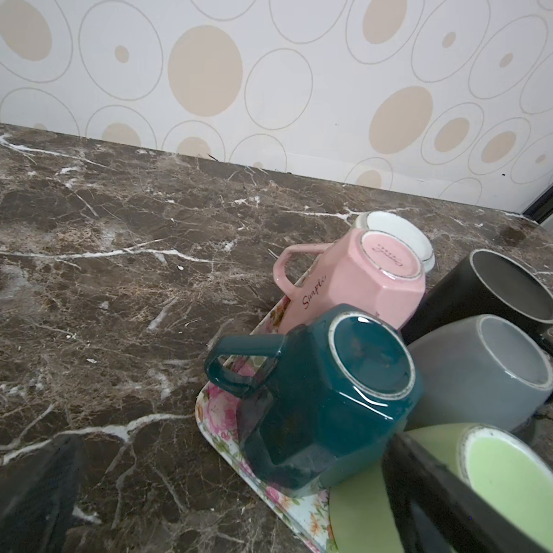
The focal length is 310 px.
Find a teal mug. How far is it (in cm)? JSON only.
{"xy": [331, 394], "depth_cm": 14.7}
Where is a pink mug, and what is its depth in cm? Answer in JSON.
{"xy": [367, 271], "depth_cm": 20.6}
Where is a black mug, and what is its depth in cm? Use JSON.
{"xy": [487, 285], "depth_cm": 25.8}
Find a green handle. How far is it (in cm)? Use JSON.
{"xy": [263, 346], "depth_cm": 18.2}
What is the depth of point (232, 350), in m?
0.193
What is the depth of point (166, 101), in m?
0.451
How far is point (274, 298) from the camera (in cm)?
32.8
